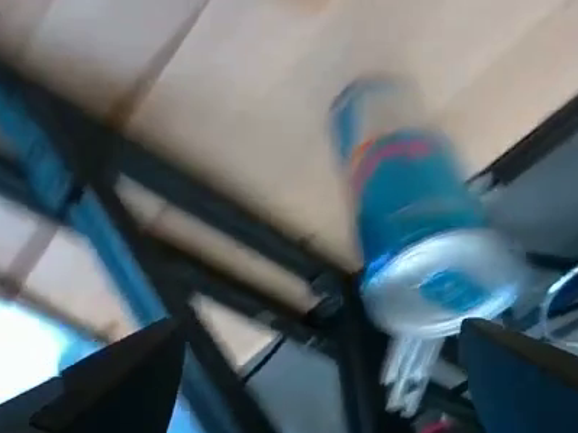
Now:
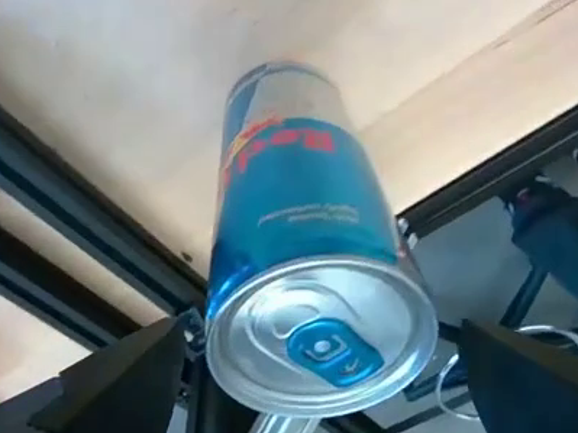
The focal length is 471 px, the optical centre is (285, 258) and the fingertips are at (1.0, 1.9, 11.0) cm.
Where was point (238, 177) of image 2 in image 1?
[366, 186]
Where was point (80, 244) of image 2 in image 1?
[223, 239]
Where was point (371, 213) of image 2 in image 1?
[466, 196]
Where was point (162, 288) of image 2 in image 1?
[297, 266]
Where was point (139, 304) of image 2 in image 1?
[275, 280]
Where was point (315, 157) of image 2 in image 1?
[417, 161]
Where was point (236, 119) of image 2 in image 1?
[344, 133]
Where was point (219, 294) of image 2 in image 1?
[374, 268]
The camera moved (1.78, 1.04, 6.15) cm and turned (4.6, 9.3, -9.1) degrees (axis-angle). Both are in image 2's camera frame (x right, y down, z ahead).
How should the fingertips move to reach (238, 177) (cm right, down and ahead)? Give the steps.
Match in image 1: (366, 186)
Lens distortion: small
With the camera's turn undone = (366, 186) rotated by (-4.6, -9.3, 9.1) degrees = (296, 232)
Shift in x = 296 − 238 = 58 px
Pixels from centre = 296 − 285 = 11 px
Depth = (focal length × move right − pixels from centre × move ahead) ÷ shift = (471 × 1.78 − 11 × 6.15) ÷ 58 = (838.38 − 67.65) ÷ 58 = 770.73 ÷ 58 = 13.3 cm
Right of the camera = (x − centre x) × depth ÷ focal length = (238 − 285) × 13.3 ÷ 471 = -1.3 cm
Down from the camera = (y − centre y) × depth ÷ focal length = (177 − 258) × 13.3 ÷ 471 = -2.3 cm
From the fingertips = (right, down, depth) − fingertips = (-1.3, -2.3, 13.3) − (1.0, 1.9, 11.0) = (-2.3, -4.2, 2.3) cm
Between the fingers? no
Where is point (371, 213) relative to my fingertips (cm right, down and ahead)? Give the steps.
Match in image 1: (466, 196)
Lens distortion: small
With the camera's turn undone = (466, 196) rotated by (-4.6, -9.3, 9.1) degrees = (386, 258)
Shift in y = 258 − 213 = 45 px
Pixels from centre = 258 − 258 = 0 px
Depth = (focal length × move down − pixels from centre × move ahead) ÷ shift = (471 × 1.04 − 0 × 6.15) ÷ 45 = (489.84 − 0) ÷ 45 = 489.84 ÷ 45 = 10.9 cm
Right of the camera = (x − centre x) × depth ÷ focal length = (371 − 285) × 10.9 ÷ 471 = 2.0 cm
Down from the camera = (y − centre y) × depth ÷ focal length = (213 − 258) × 10.9 ÷ 471 = -1.0 cm
From the fingertips = (right, down, depth) − fingertips = (2.0, -1.0, 10.9) − (1.0, 1.9, 11.0) = (1.0, -2.9, -0.1) cm
Between the fingers? no
